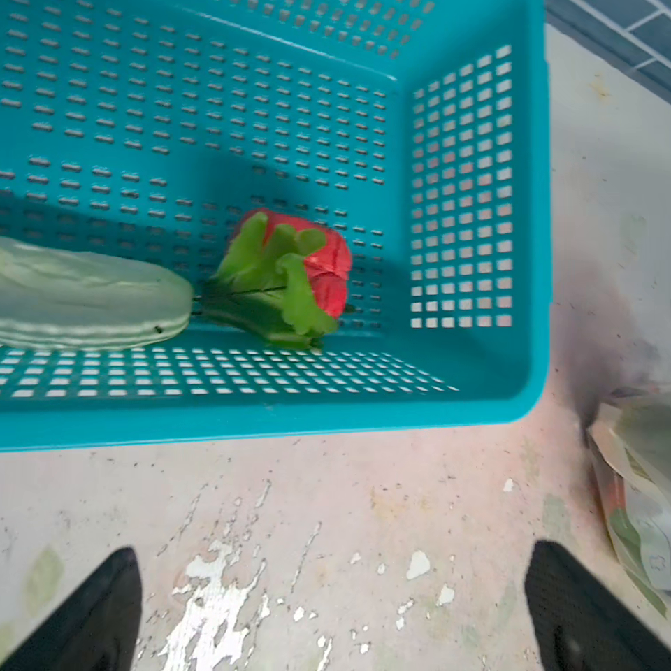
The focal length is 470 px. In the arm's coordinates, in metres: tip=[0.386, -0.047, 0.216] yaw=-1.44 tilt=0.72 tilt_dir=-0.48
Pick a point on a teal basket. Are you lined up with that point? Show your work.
Teal basket: pixel (116, 426)
Going straight down, the gripper lands at: (168, 421)
Offset right in the image ~ -0.034 m
Offset up in the image ~ 0.015 m
Image right, in the arm's axes = (cos(yaw), sin(yaw)) = (cos(-1.44), sin(-1.44)) = (0.130, -0.991)
Image up, in the arm's axes = (-sin(yaw), cos(yaw)) = (0.991, 0.130)
Move = offset right * image right + offset up * image up = -0.034 * (0.130, -0.991) + 0.015 * (0.991, 0.130) = (0.010, 0.036) m
Goal = tip + move = (0.386, -0.047) + (0.010, 0.036) = (0.396, -0.011) m
Length of the move = sqrt(0.010**2 + 0.036**2) = 0.037 m
Lined up (within 0.02 m)? 0.037 >= 0.02, so no
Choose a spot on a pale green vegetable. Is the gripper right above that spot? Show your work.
Pale green vegetable: pixel (29, 288)
Going straight down, the gripper lands at: (168, 421)
Offset right in the image ~ -0.069 m
Offset up in the image ~ 0.066 m
Image right, in the arm's axes = (cos(yaw), sin(yaw)) = (cos(-1.44), sin(-1.44)) = (0.130, -0.991)
Image up, in the arm's axes = (-sin(yaw), cos(yaw)) = (0.991, 0.130)
Move = offset right * image right + offset up * image up = -0.069 * (0.130, -0.991) + 0.066 * (0.991, 0.130) = (0.056, 0.077) m
Goal = tip + move = (0.386, -0.047) + (0.056, 0.077) = (0.442, 0.030) m
Length of the move = sqrt(0.056**2 + 0.077**2) = 0.095 m
Lined up (within 0.02 m)? 0.095 >= 0.02, so no
